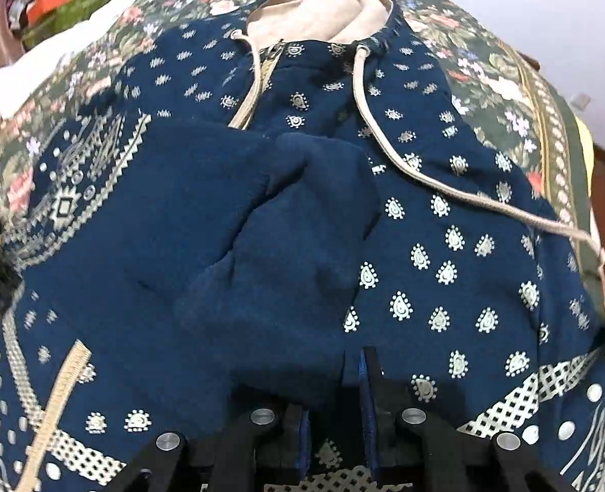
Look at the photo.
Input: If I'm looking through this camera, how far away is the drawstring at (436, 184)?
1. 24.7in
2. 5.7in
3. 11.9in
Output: 2
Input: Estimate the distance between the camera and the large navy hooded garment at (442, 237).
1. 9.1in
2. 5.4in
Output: 2
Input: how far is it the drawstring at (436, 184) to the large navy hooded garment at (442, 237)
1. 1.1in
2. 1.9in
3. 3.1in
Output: 1
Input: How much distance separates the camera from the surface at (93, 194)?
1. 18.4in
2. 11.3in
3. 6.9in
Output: 3
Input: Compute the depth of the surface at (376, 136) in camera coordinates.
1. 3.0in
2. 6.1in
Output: 2
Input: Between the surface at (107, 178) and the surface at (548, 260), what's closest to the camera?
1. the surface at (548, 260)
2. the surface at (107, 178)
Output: 1
